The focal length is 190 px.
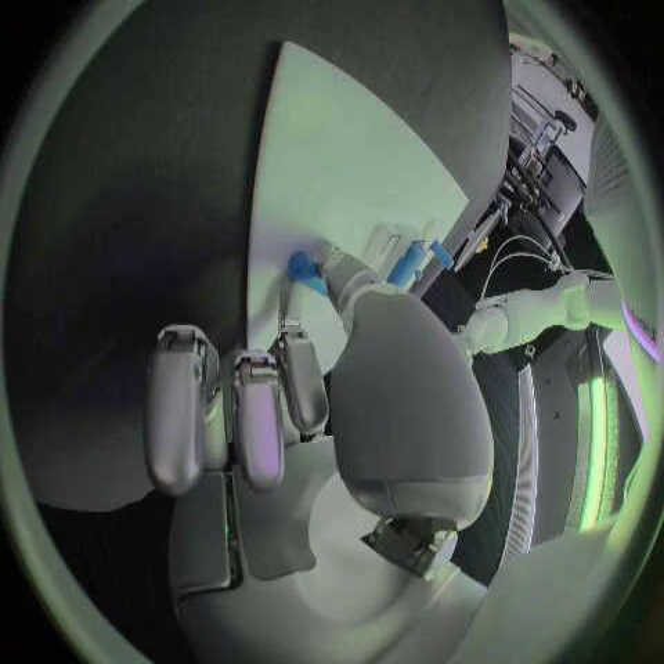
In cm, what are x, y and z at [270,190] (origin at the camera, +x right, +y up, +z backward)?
(-2.7, 5.3, -7.5)

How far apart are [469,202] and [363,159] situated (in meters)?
0.36

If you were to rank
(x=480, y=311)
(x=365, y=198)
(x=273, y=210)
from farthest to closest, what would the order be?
(x=480, y=311), (x=365, y=198), (x=273, y=210)

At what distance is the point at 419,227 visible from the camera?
8.09 inches

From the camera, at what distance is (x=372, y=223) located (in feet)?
0.47

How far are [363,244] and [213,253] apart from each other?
12.1 cm

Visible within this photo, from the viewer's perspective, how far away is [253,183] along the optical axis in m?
0.07

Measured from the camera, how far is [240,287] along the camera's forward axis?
105 millimetres

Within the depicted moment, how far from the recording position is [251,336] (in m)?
0.14

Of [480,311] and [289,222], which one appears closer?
[289,222]

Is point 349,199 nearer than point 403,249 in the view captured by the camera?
Yes

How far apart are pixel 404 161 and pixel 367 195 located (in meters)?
0.04

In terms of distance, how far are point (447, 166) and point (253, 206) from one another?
0.21m

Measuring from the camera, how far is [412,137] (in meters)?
0.10

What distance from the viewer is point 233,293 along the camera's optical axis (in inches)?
4.09

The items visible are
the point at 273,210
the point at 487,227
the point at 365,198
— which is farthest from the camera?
the point at 487,227

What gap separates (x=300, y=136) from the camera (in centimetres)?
6.5

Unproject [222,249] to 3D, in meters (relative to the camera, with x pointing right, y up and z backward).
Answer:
(-0.053, 0.032, -0.080)

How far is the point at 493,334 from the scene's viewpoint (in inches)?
13.20

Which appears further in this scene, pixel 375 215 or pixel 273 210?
pixel 375 215

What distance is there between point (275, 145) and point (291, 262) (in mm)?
60

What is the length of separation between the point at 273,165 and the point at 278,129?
1.3cm

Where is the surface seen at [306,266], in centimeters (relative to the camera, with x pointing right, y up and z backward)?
(-1.4, 3.3, -11.5)
